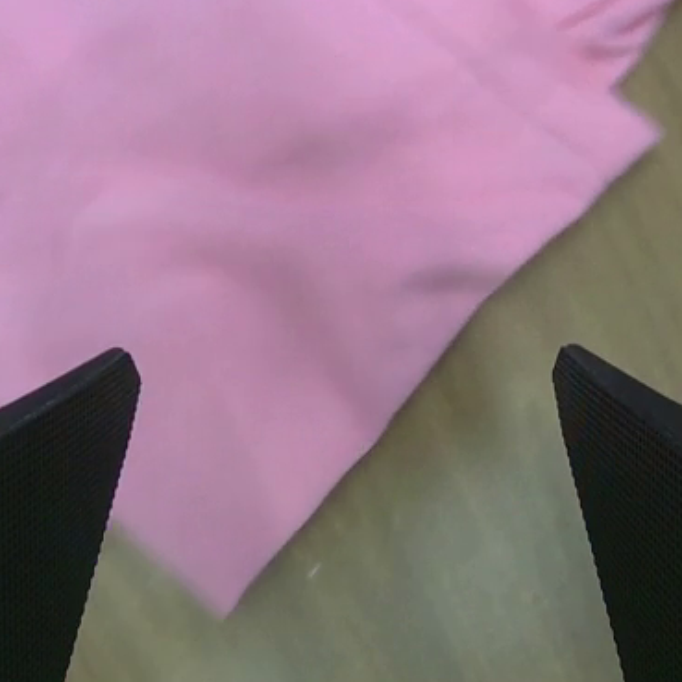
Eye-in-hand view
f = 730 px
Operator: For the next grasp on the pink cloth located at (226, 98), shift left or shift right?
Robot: Left
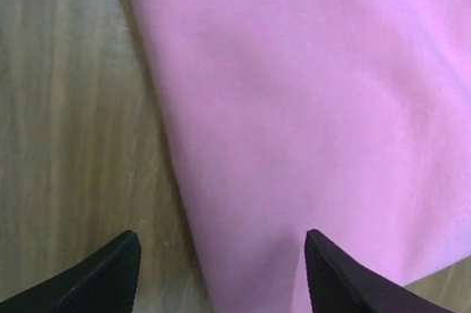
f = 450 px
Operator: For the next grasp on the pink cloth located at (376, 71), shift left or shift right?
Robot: Right
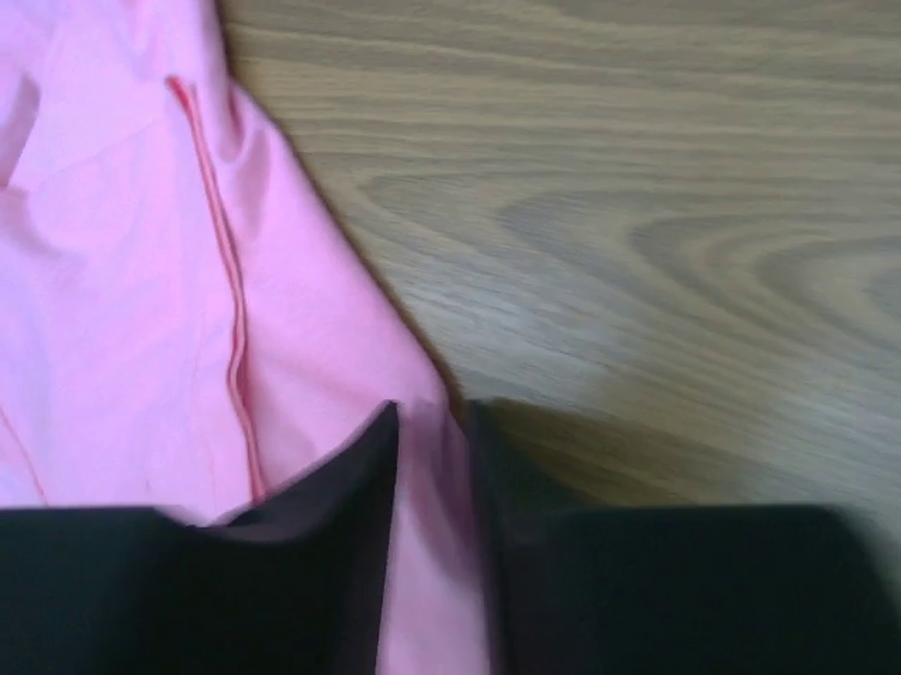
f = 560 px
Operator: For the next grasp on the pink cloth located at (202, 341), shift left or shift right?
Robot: Left
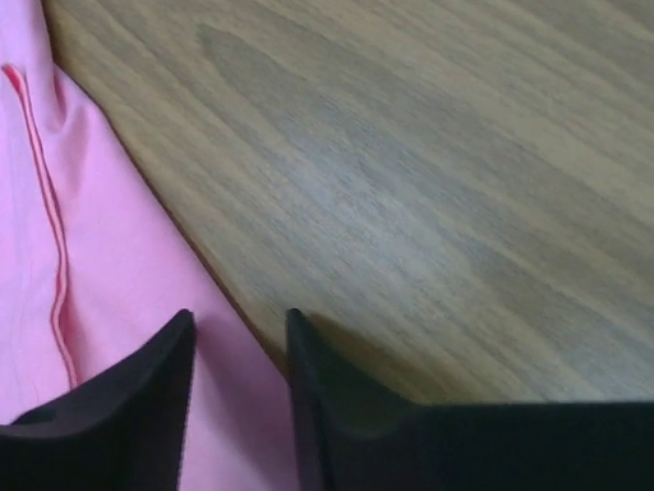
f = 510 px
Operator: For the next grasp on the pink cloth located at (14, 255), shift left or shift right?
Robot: Left
